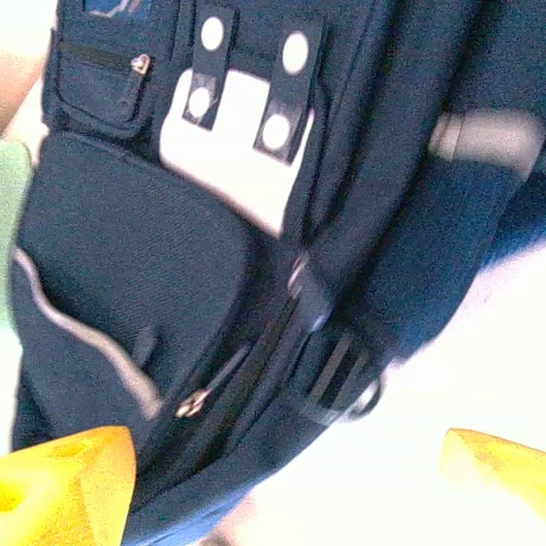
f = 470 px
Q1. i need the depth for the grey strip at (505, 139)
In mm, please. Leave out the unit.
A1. 153

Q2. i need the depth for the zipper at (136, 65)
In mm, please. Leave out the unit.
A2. 267

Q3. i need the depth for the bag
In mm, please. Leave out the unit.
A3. 226

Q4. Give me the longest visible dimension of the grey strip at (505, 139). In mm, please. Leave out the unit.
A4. 35

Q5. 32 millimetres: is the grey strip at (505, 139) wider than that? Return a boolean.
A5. false

